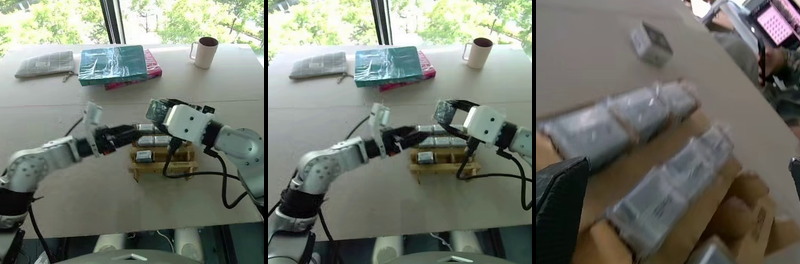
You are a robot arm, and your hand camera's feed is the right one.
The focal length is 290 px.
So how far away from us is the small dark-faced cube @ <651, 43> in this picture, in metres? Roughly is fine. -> 0.34 m
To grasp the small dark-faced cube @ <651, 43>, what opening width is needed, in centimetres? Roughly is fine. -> 6 cm
